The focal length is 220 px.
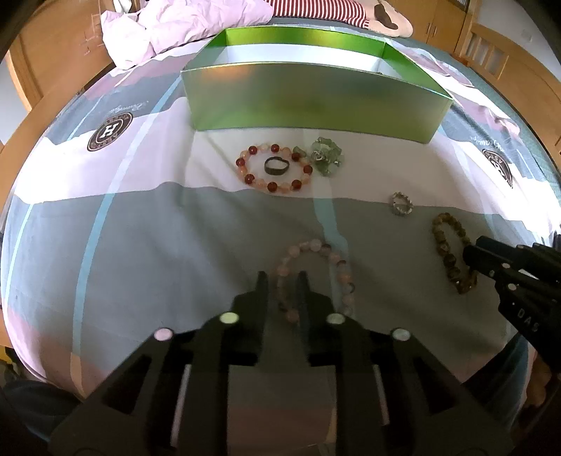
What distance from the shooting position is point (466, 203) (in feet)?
0.550

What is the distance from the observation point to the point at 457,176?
0.186 m

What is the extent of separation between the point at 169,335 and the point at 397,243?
155mm

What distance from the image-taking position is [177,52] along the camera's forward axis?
36.2 centimetres

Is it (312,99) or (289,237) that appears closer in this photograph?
(289,237)

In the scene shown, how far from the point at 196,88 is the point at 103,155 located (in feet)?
0.490

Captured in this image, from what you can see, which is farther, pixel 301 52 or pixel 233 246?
pixel 301 52

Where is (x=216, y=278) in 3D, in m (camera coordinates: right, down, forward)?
(-0.041, 0.035, 0.130)

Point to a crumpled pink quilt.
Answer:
(168,25)

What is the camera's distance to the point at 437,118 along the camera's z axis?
17.2 centimetres

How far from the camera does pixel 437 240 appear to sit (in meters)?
0.147

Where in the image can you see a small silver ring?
[401,203]

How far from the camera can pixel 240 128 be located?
0.200 meters

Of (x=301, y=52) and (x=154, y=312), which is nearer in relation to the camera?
(x=154, y=312)

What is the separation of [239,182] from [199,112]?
0.088 m

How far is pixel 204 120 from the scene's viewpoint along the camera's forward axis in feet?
0.610

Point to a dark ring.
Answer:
(276, 164)

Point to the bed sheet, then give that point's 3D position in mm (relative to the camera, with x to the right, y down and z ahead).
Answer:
(140, 228), at (-112, 4, 145)

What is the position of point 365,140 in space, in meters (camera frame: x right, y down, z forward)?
(0.087, -0.085, 0.199)

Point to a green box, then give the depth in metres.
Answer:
[315,102], 0.174 metres

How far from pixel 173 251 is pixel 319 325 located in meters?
0.112

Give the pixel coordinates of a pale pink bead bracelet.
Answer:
(339, 265)

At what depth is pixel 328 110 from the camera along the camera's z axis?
0.599ft
